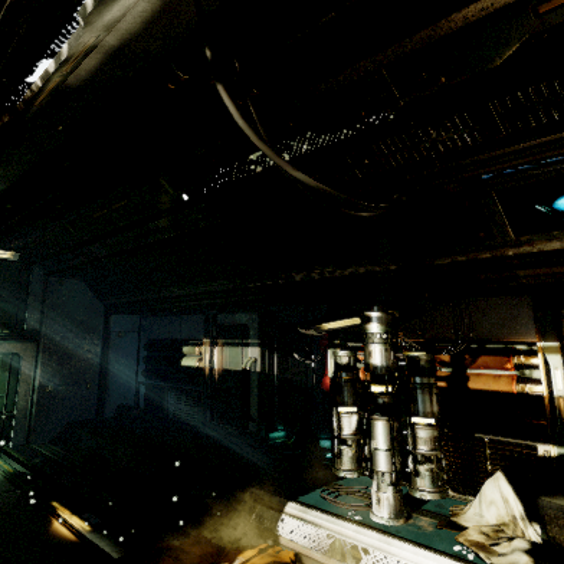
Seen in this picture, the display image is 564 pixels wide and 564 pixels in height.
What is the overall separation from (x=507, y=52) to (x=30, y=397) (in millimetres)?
12078

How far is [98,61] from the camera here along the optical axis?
3495 millimetres

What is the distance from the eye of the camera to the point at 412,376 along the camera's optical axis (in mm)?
5601

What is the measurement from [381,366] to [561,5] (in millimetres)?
4156

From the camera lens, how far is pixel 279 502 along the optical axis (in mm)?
6474

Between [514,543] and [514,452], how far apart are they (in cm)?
143

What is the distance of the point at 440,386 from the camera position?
7.03 metres

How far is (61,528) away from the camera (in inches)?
256

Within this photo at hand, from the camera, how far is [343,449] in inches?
244

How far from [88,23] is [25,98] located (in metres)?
1.44

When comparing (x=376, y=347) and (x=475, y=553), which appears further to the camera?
(x=376, y=347)

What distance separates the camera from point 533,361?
6.21 metres

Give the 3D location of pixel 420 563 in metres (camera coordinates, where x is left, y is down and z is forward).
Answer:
(-1.35, 2.74, 5.00)

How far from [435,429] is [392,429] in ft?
1.69

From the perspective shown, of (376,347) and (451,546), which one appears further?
(376,347)

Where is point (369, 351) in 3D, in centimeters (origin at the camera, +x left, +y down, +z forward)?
(-107, 83, 599)

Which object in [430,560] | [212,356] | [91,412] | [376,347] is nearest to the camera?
[430,560]

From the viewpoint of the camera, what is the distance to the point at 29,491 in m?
7.85

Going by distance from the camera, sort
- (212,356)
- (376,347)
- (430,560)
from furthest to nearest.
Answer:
(212,356), (376,347), (430,560)

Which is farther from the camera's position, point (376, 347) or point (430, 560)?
point (376, 347)

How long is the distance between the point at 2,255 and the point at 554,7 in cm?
1138

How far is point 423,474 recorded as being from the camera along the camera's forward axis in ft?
17.8

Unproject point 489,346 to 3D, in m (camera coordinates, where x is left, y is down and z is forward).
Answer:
(-2.86, 0.84, 6.71)
